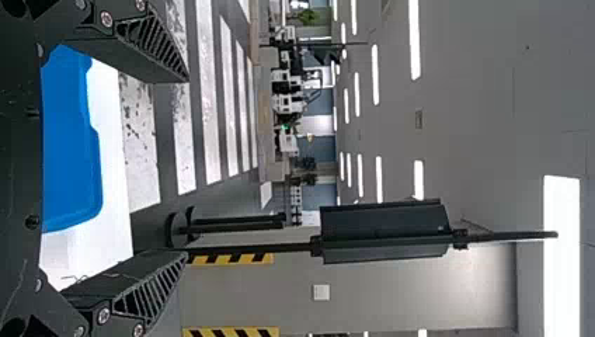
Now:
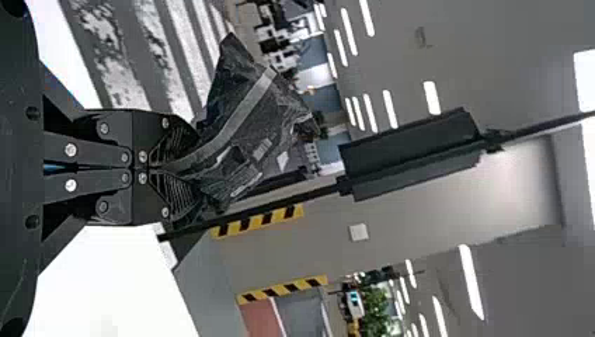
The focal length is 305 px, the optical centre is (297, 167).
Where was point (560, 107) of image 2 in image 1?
[529, 219]
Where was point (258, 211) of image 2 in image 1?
[228, 251]
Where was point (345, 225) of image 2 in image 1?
[310, 283]
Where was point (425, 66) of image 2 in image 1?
[419, 146]
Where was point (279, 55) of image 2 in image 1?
[288, 98]
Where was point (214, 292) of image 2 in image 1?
[161, 321]
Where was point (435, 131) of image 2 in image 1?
[411, 216]
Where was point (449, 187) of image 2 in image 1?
[416, 268]
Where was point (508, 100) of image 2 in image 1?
[485, 199]
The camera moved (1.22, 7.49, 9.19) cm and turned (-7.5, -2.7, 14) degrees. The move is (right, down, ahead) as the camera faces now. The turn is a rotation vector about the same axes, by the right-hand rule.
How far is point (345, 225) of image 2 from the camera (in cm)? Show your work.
In image 1: (310, 283)
Lens distortion: small
Corrected for the turn = (310, 283) rotated by (7.5, 2.7, -14) degrees = (346, 232)
Shift in y = 232 − 225 = 7 px, too small to triangulate
Depth by eye ≈ 240.7 cm
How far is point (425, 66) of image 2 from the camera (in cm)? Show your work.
In image 1: (419, 146)
Lens distortion: small
Corrected for the turn = (419, 146) rotated by (7.5, 2.7, -14) degrees = (425, 73)
Shift in y = 73 − 66 = 7 px, too small to triangulate
Depth by eye ≈ 406.2 cm
